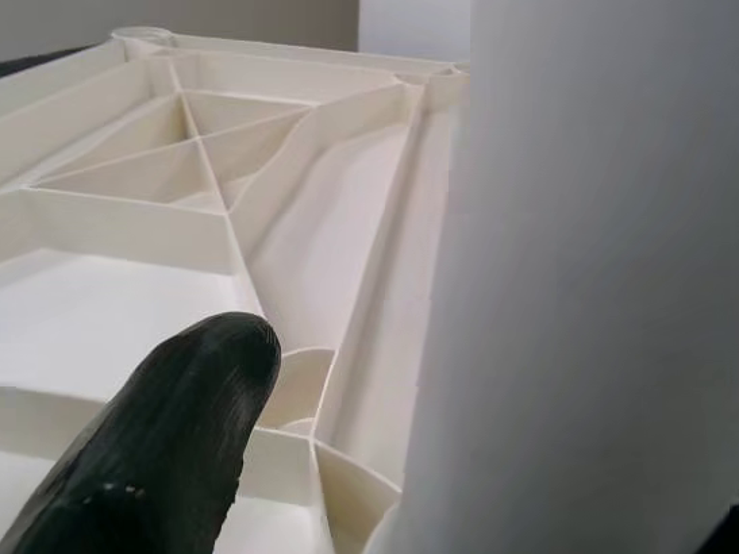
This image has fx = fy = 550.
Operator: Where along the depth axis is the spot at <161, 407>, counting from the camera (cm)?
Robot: roughly 6.5 cm
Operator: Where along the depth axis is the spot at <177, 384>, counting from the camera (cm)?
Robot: roughly 6.9 cm
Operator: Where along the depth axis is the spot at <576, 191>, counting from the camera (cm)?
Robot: roughly 4.6 cm
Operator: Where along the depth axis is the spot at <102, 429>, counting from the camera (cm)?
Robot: roughly 6.4 cm
